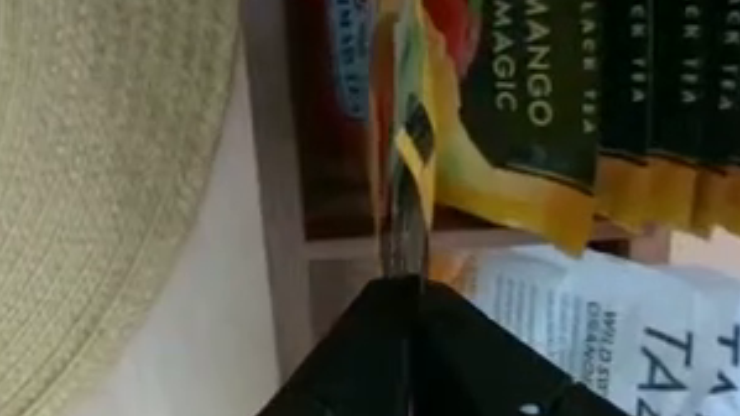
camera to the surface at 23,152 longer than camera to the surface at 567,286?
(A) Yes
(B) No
A
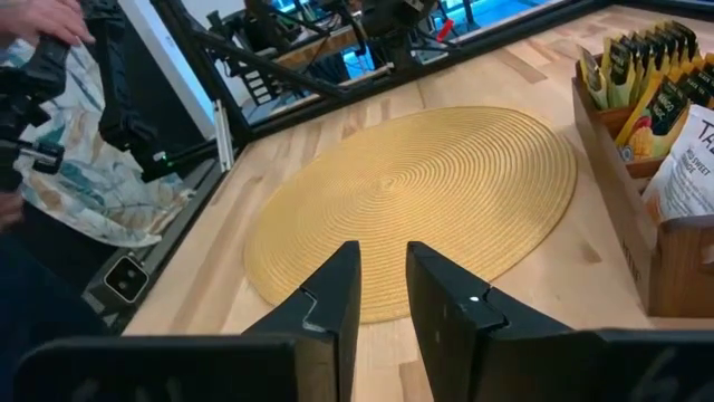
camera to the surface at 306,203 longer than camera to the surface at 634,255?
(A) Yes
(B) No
A
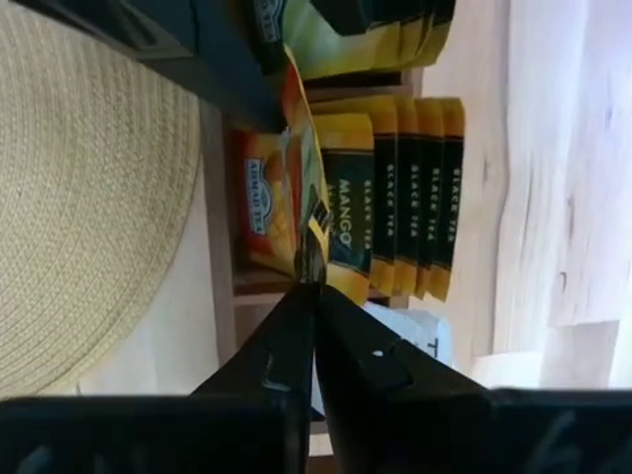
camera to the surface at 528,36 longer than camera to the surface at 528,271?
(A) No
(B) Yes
A
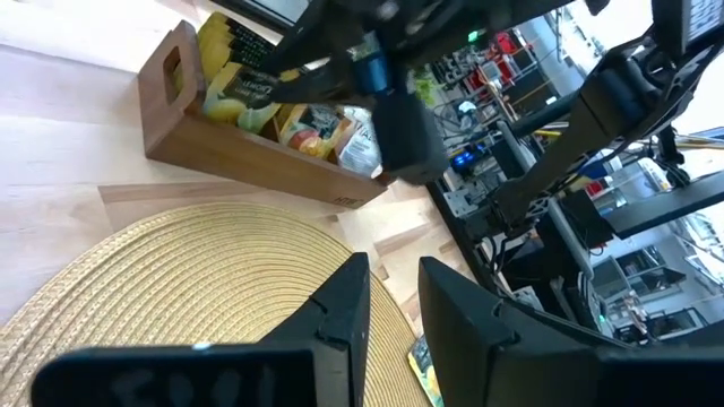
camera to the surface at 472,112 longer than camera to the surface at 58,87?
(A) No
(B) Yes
B
